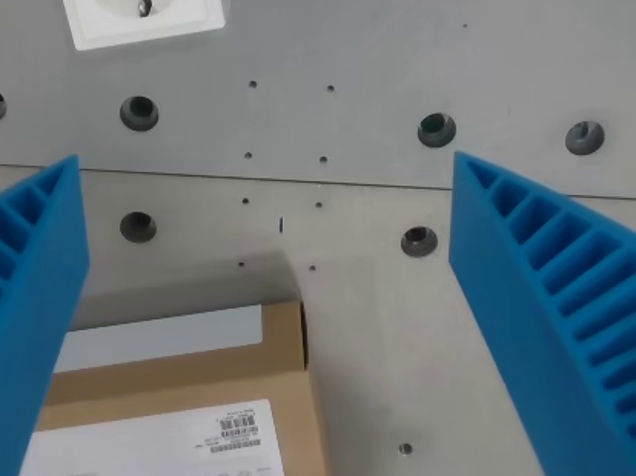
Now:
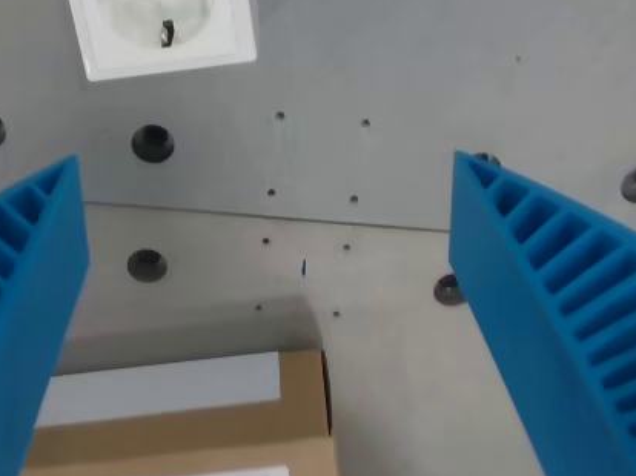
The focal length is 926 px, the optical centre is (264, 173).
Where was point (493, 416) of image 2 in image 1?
[462, 361]
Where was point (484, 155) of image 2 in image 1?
[441, 117]
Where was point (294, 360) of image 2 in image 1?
[275, 310]
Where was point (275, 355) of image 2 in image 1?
[258, 307]
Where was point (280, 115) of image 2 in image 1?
[253, 84]
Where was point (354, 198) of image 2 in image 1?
[323, 159]
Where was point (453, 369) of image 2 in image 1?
[423, 317]
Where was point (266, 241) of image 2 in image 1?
[246, 201]
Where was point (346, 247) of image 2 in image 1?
[318, 205]
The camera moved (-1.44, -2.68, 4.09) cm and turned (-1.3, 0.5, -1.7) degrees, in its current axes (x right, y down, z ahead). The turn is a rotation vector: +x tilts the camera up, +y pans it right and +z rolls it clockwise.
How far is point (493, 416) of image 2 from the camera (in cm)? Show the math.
In image 1: (462, 361)
Lens distortion: small
With the camera's turn undone = (462, 361) rotated by (1.3, -0.5, 1.7) degrees = (447, 345)
Disparity in y = 345 − 416 = -71 px
Pixels from centre = 345 − 173 = 172 px
Depth = (focal length × move down − pixels from centre × move ahead) ÷ disparity = (926 × (-2.68) − 172 × 4.09) ÷ (-71) = (-2481.68 − 703.48) ÷ (-71) = -3185.16 ÷ (-71) = 44.9 cm
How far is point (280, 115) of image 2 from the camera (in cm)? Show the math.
In image 1: (253, 84)
Lens distortion: small
With the camera's turn undone = (253, 84) rotated by (1.3, -0.5, 1.7) degrees = (248, 62)
Disparity in y = 62 − 115 = -53 px
Pixels from centre = 62 − 173 = -111 px
Depth = (focal length × move down − pixels from centre × move ahead) ÷ disparity = (926 × (-2.68) − (-111) × 4.09) ÷ (-53) = (-2481.68 − (-453.99)) ÷ (-53) = -2027.69 ÷ (-53) = 38.3 cm
